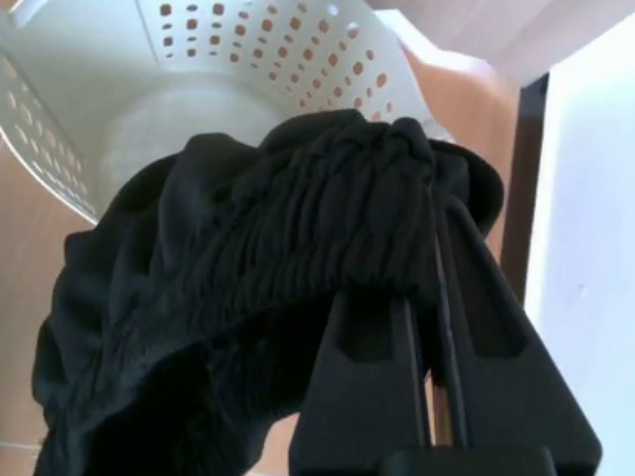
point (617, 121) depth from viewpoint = 73 centimetres
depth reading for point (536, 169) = 90 centimetres
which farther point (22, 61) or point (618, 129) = point (618, 129)
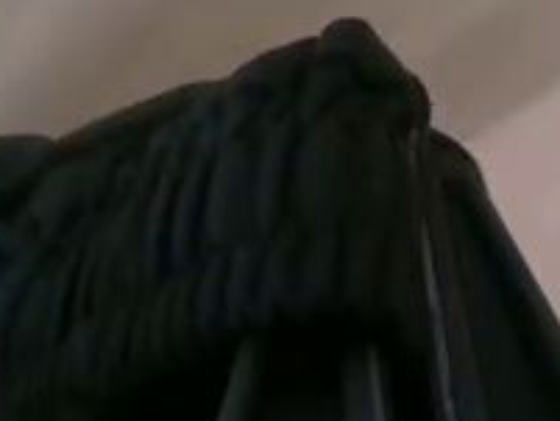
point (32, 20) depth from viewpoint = 94 centimetres
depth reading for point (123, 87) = 95 centimetres
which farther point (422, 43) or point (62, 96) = point (62, 96)
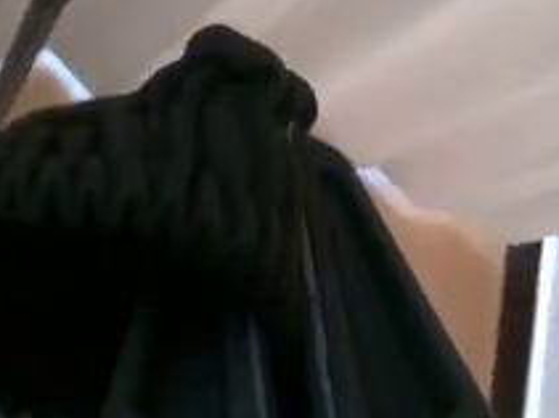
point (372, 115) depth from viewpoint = 116 centimetres
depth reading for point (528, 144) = 119 centimetres
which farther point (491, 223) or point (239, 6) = point (491, 223)
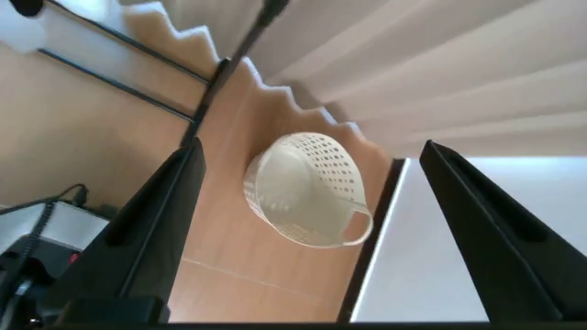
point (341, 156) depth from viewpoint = 111 centimetres
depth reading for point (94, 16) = 76 centimetres
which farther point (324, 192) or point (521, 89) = point (324, 192)
